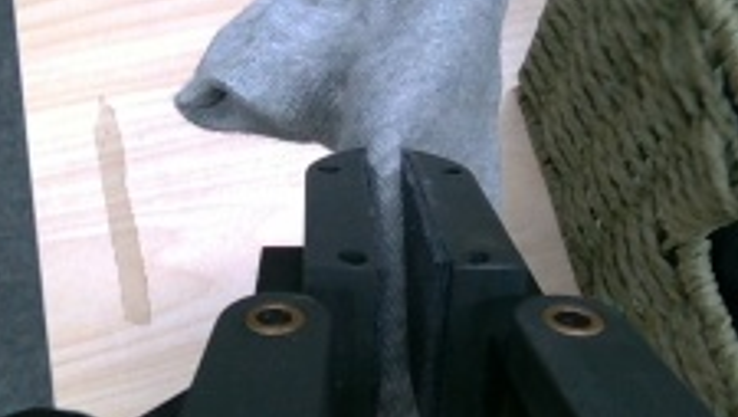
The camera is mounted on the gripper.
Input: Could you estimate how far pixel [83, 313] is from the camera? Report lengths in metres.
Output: 0.243 metres.
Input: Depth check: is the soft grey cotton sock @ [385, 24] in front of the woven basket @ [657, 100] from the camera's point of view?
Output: Yes.
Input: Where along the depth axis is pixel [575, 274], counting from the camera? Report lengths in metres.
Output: 0.251 metres.
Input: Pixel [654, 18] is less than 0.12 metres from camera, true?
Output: No.
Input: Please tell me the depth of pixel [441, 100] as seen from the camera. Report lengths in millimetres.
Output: 129 millimetres.
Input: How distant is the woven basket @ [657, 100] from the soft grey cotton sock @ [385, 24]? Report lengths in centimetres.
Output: 8.1 centimetres.
